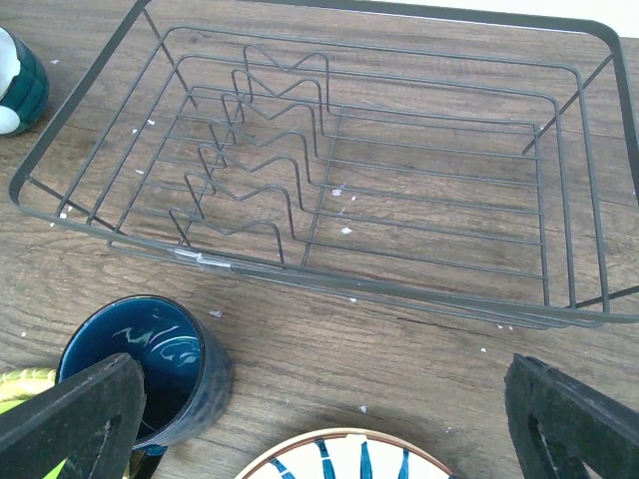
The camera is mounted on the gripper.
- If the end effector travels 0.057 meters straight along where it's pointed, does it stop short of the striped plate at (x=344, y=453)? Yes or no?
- yes
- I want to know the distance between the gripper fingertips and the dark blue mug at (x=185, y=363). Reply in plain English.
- It's 0.243 meters.
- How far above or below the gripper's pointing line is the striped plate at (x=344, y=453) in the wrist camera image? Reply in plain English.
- I'd say 0.162 meters down.
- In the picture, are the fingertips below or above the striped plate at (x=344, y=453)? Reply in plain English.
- The fingertips appear above the striped plate at (x=344, y=453) in the picture.
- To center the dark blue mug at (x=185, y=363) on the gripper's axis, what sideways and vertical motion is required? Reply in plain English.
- You'd move 0.108 meters left and 0.146 meters down.
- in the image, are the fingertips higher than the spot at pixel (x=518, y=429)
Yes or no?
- Yes.
